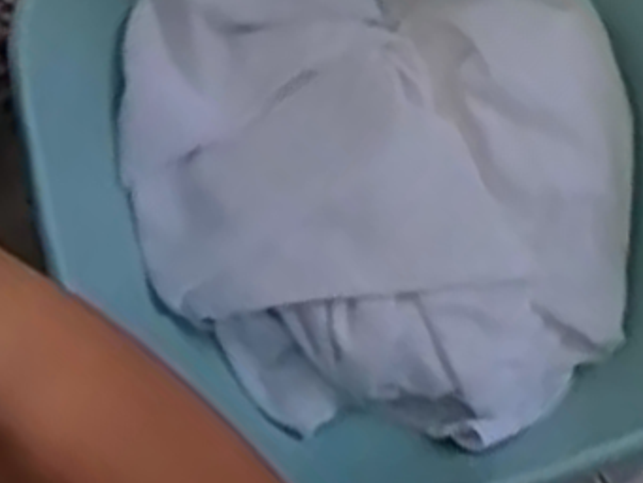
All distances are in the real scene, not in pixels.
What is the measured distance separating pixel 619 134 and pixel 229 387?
0.248 metres

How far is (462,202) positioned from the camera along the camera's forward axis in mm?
749

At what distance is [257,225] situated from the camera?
0.764 metres

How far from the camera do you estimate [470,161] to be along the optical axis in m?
0.751

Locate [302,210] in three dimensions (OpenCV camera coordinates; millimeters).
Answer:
(-10, -16, 760)

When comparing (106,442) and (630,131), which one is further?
(630,131)

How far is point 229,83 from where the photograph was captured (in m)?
0.784

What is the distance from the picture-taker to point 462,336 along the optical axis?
29.36 inches

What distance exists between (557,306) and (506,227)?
0.175ft

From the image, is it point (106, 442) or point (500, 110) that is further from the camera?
point (500, 110)

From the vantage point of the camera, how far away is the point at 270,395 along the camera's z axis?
79.8cm

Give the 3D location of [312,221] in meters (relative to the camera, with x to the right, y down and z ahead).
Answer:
(-0.005, -0.010, 0.758)

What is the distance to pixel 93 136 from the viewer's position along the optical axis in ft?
2.510

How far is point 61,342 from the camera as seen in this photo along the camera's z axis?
1.402 feet

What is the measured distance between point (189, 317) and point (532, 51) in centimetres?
22.8

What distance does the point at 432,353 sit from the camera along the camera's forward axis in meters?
0.752

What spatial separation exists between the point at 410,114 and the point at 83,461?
14.43 inches

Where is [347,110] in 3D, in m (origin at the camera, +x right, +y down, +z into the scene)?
(0.014, -0.068, 0.764)

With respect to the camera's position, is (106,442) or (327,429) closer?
(106,442)

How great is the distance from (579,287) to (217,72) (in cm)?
22.1

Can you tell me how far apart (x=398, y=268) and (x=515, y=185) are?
0.074 m
